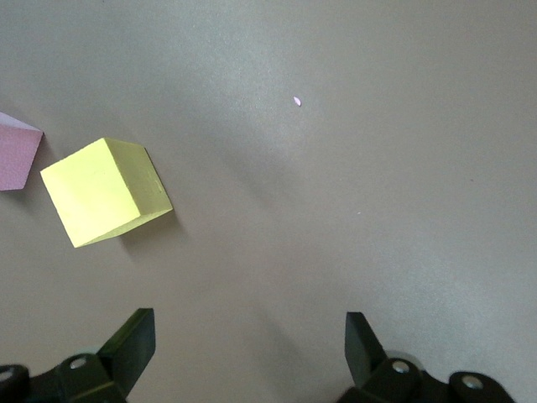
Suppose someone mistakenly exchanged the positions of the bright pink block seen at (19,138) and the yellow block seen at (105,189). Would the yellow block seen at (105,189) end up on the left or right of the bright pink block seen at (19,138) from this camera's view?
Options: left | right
left
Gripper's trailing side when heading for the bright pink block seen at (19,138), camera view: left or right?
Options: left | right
right
